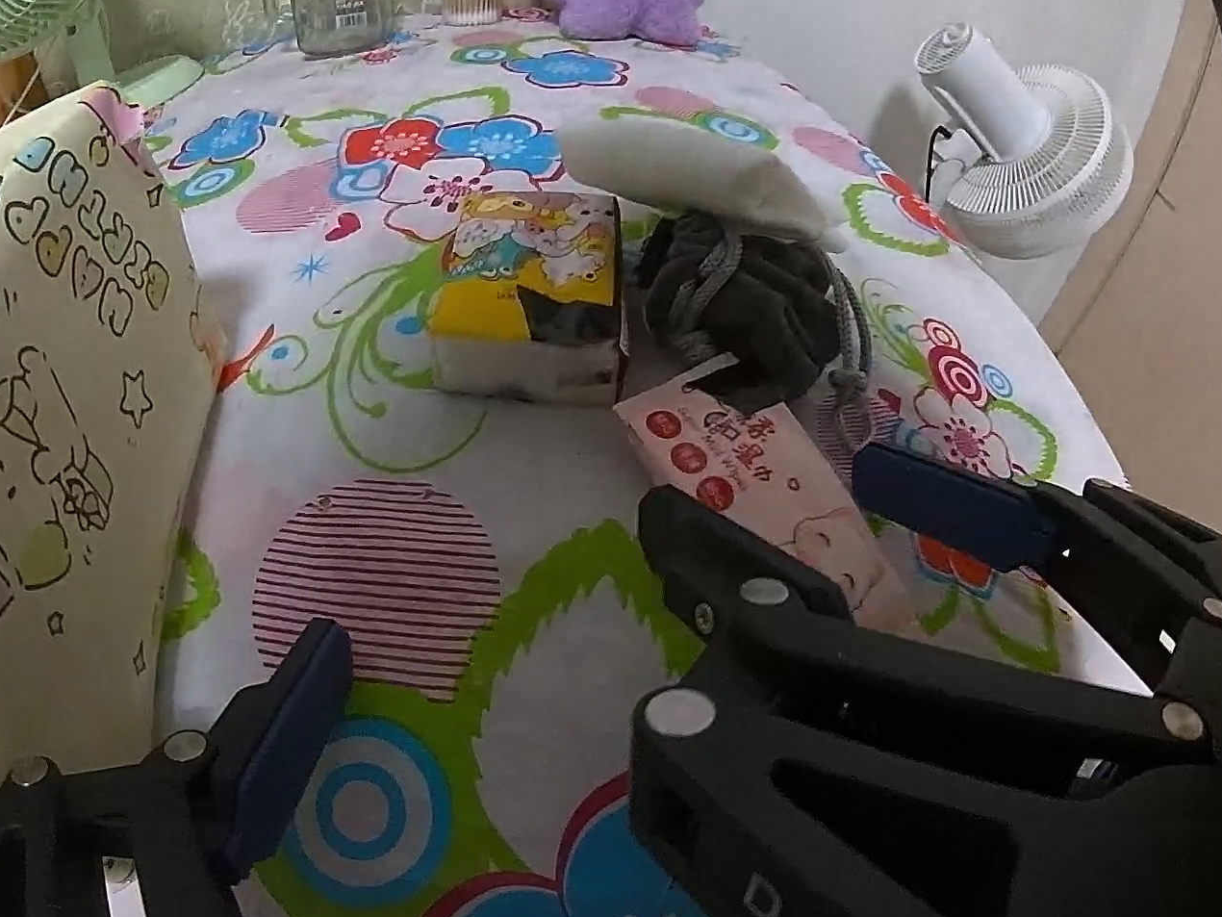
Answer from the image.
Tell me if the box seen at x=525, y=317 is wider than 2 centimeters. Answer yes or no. yes
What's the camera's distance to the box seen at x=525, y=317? around 14.3 centimeters
